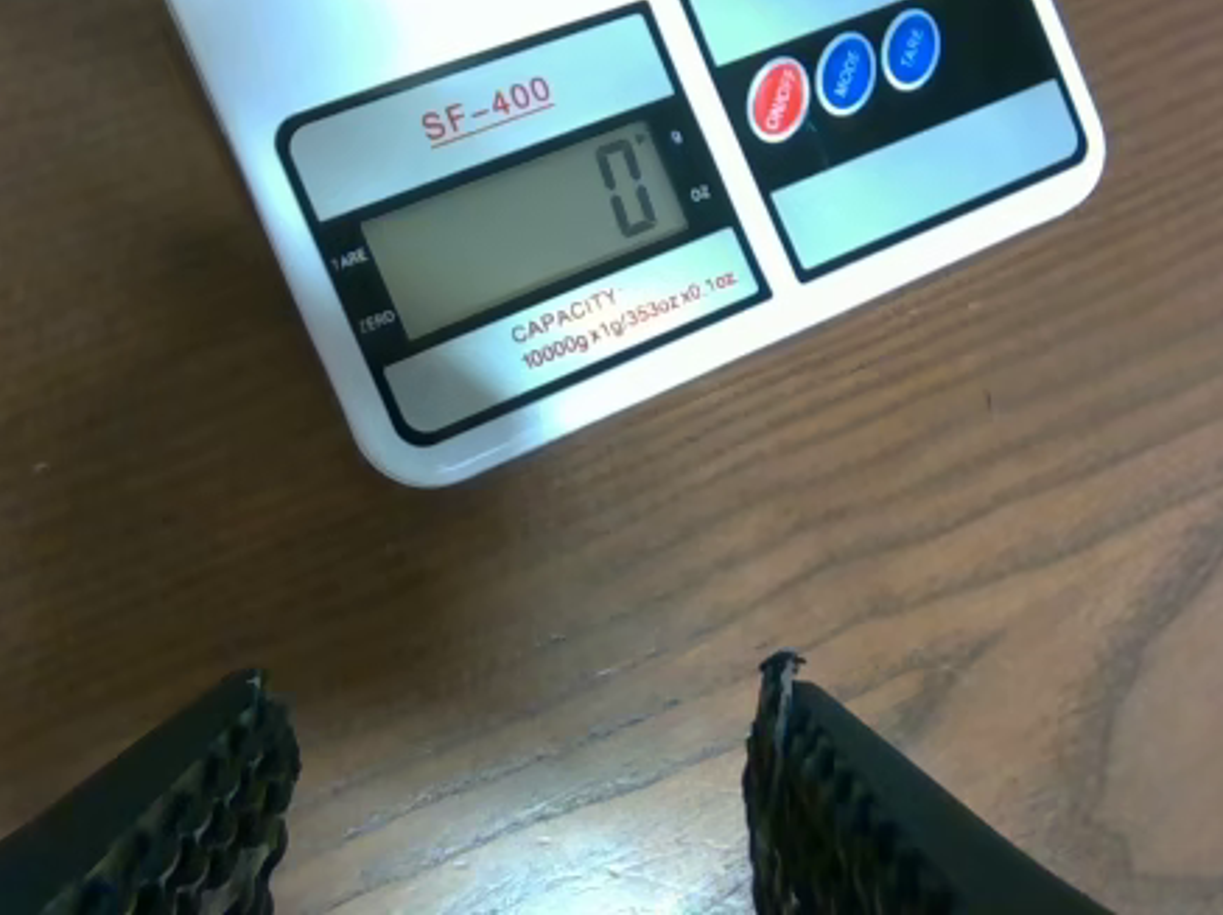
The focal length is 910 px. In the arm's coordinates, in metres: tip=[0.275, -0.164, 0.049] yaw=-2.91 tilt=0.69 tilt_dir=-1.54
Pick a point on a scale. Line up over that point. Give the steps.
Scale: at (622, 130)
Going straight down, the gripper lands at: (467, 688)
Error right in the picture ≈ 0.023 m
Error up in the picture ≈ 0.091 m
Picture right, in the arm's axes = (cos(yaw), sin(yaw)) = (cos(-2.91), sin(-2.91)) = (-0.973, -0.230)
Picture up, in the arm's axes = (-sin(yaw), cos(yaw)) = (0.230, -0.973)
Move = error right · picture right + error up · picture up = 0.023 · (-0.973, -0.230) + 0.091 · (0.230, -0.973) = (-0.001, -0.094) m
New position = tip + move = (0.275, -0.164) + (-0.001, -0.094) = (0.274, -0.258) m
Length of the move = √((-0.001)² + (-0.094)²) = 0.094 m
Already lined up (within 0.02 m)? 0.094 ≥ 0.02, so no
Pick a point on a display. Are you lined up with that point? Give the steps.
Display: at (524, 228)
Going straight down, the gripper lands at: (467, 688)
Error right in the picture ≈ 0.006 m
Error up in the picture ≈ 0.074 m
Picture right, in the arm's axes = (cos(yaw), sin(yaw)) = (cos(-2.91), sin(-2.91)) = (-0.973, -0.230)
Picture up, in the arm's axes = (-sin(yaw), cos(yaw)) = (0.230, -0.973)
Move = error right · picture right + error up · picture up = 0.006 · (-0.973, -0.230) + 0.074 · (0.230, -0.973) = (0.011, -0.073) m
New position = tip + move = (0.275, -0.164) + (0.011, -0.073) = (0.286, -0.237) m
Length of the move = √(0.011² + (-0.073)²) = 0.074 m
Lined up (within 0.02 m)? 0.074 ≥ 0.02, so no
